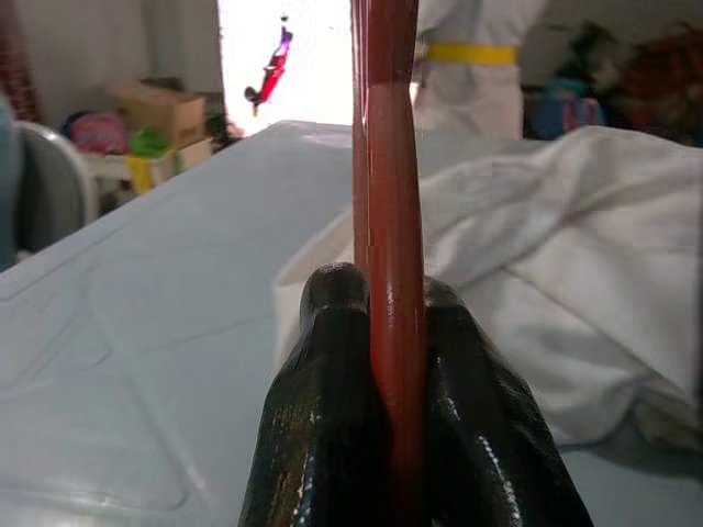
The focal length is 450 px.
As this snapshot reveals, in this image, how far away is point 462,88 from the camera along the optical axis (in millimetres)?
1018

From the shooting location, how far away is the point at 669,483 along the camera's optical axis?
16.4 cm

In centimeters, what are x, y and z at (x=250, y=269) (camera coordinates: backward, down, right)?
(-30.5, 0.5, -7.0)

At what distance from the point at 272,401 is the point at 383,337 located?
0.018 meters

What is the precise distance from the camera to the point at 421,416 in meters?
0.061

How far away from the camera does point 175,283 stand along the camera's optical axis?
28.8 cm

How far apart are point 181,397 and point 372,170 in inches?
6.67

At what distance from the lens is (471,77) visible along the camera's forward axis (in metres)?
1.003

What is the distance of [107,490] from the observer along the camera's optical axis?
16.3 centimetres

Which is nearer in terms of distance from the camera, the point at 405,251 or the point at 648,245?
the point at 405,251

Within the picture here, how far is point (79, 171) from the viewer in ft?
2.121

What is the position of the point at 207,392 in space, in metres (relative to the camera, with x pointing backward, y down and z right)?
(-0.204, 0.060, -0.067)

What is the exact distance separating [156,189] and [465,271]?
0.353m

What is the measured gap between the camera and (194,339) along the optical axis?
23.7cm

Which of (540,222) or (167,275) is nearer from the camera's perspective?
(540,222)

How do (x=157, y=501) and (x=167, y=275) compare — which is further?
(x=167, y=275)
